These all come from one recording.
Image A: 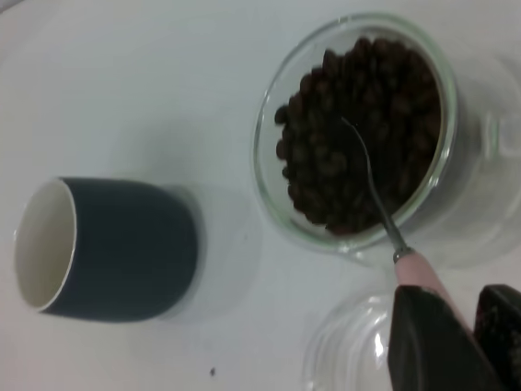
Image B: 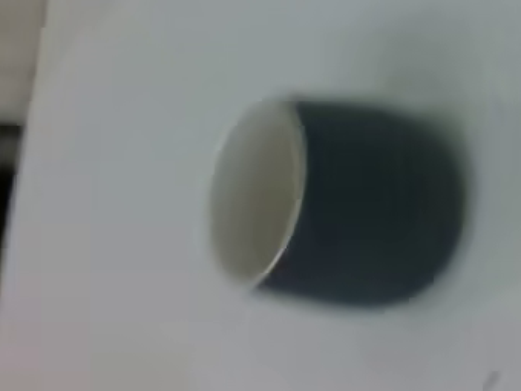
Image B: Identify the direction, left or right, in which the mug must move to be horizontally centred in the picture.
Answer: left
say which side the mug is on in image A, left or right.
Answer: left
